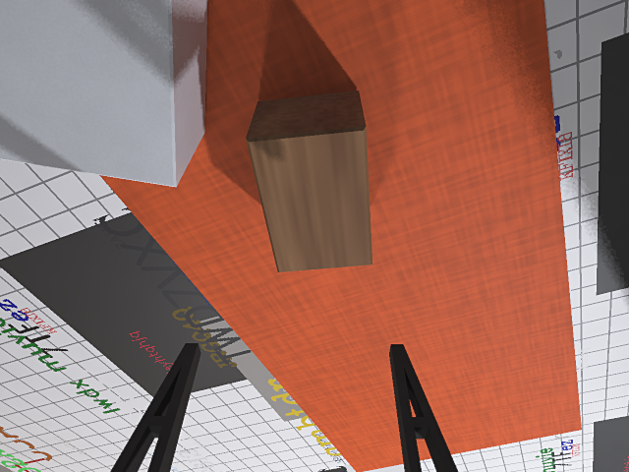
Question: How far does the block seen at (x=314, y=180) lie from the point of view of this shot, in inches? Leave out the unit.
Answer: 6.3

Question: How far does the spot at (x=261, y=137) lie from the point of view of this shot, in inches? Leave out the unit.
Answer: 5.9

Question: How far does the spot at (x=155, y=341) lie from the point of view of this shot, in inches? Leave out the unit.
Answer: 11.1

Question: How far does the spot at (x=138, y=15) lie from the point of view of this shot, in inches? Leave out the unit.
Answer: 4.6

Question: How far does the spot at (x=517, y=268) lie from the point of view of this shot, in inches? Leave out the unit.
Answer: 9.3

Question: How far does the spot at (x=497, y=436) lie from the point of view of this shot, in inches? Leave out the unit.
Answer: 14.0

